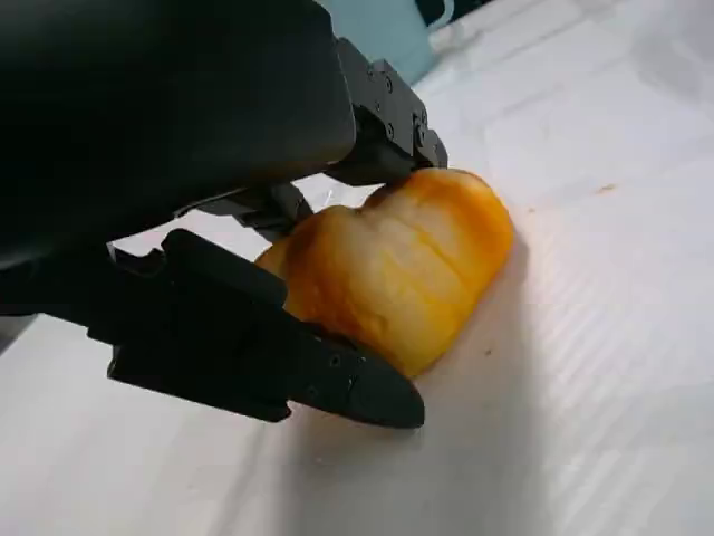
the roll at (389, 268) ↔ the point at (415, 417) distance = 4 cm.
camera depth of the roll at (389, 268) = 12 cm.
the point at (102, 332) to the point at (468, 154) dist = 19 cm.
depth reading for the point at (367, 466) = 13 cm.
